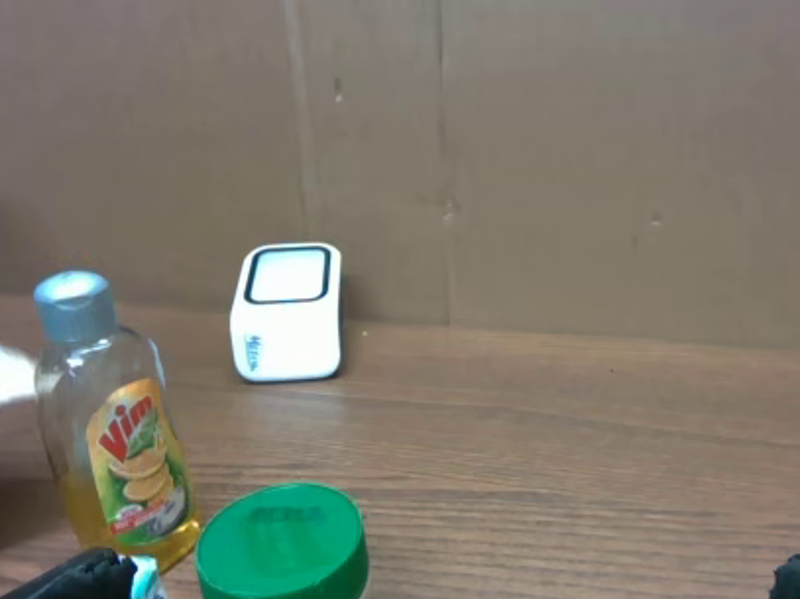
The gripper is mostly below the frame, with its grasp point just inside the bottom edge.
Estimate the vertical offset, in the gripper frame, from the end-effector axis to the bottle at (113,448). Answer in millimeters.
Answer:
You'd move 100 mm down.
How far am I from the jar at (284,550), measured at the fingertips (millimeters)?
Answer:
173 mm in a straight line.
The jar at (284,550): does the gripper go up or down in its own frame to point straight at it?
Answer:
It's down in the gripper's frame.
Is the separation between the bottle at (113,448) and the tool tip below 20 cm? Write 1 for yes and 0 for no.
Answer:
0
